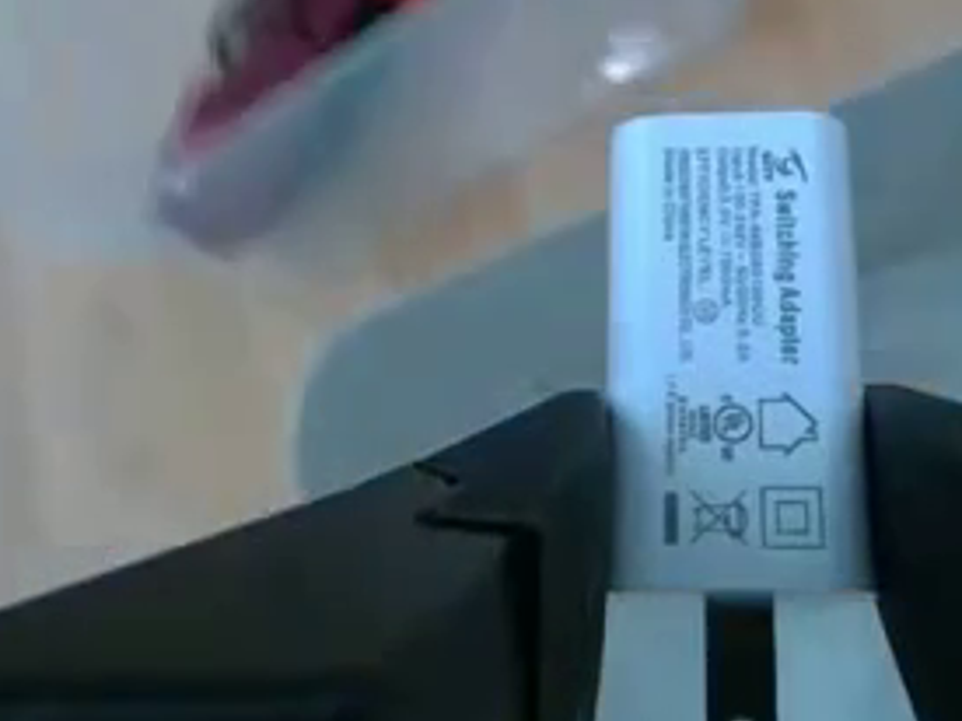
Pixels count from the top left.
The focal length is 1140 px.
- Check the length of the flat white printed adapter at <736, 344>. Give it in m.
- Around 0.044 m.
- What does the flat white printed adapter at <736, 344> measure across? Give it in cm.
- Around 2.2 cm.
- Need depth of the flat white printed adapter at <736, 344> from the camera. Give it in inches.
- Around 4.0 in.
